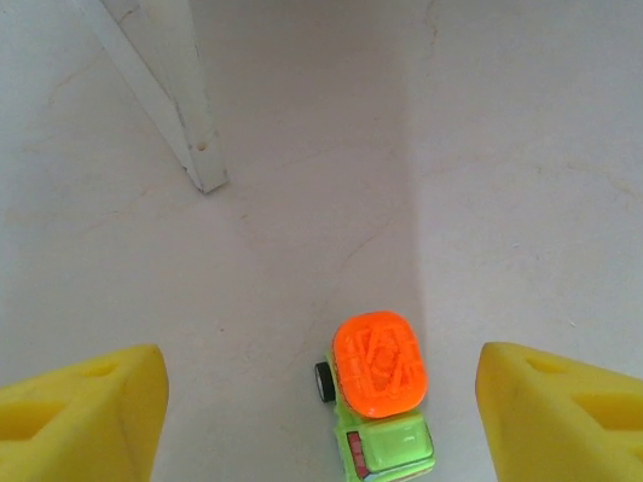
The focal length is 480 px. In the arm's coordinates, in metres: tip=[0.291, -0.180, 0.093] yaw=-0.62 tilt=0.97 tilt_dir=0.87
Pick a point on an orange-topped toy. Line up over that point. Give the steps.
Orange-topped toy: pixel (378, 367)
Spot straight below the gripper: (298, 408)
Gap right in the image ≈ 0.021 m
Gap up in the image ≈ 0.007 m
Image right, in the arm's axes = (cos(yaw), sin(yaw)) = (cos(-0.62), sin(-0.62)) = (0.814, -0.581)
Image up, in the arm's axes = (-sin(yaw), cos(yaw)) = (0.581, 0.814)
Move = gap right × image right + gap up × image up = 0.021 × (0.814, -0.581) + 0.007 × (0.581, 0.814) = (0.021, -0.007) m
Goal = tip + move = (0.291, -0.180) + (0.021, -0.007) = (0.312, -0.187) m
Distance to move = √(0.021² + (-0.007)²) = 0.022 m
Lined up to begin with (within 0.02 m)? 0.022 ≥ 0.02, so no
